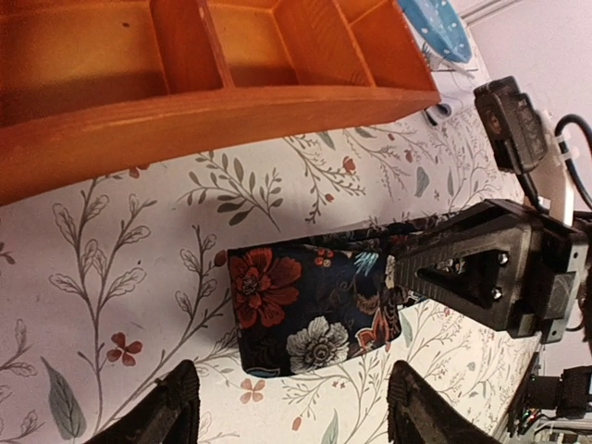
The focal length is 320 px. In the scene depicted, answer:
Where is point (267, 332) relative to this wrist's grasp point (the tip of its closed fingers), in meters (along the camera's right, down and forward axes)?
(-0.009, -0.011, 0.013)

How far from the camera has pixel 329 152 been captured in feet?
0.617

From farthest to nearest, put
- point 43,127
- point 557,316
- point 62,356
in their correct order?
point 557,316 → point 62,356 → point 43,127

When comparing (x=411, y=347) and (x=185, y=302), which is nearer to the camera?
(x=185, y=302)

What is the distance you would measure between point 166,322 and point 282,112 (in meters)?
0.097

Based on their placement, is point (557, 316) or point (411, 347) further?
point (411, 347)

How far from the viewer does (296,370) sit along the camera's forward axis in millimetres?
104

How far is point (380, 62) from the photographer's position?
216mm

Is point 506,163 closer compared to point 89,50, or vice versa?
point 89,50

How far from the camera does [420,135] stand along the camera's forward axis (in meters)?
0.264

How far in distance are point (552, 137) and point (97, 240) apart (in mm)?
222

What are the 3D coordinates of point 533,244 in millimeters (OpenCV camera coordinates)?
(134, 15, 140)

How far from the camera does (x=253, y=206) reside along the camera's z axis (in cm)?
15.1

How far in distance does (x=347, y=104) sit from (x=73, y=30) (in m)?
0.136

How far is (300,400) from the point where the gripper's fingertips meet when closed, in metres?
0.070

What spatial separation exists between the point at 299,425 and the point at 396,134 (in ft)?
0.709

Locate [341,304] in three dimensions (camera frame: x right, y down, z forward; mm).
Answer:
(18, 33, 115)

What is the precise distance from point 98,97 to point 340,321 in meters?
0.135

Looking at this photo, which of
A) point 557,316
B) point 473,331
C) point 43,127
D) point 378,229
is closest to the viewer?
point 43,127

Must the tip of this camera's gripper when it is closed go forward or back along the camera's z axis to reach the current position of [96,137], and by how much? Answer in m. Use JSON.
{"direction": "back", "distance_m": 0.020}

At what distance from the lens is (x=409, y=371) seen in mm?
82

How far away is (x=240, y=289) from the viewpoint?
113 mm

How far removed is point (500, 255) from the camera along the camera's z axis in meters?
0.150

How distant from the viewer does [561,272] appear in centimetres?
11.6

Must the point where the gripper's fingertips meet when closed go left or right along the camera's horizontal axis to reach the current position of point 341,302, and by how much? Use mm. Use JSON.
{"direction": "right", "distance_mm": 18}

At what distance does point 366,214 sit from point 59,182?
0.170 meters

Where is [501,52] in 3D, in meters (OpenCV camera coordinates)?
(0.467, -0.370, 0.532)
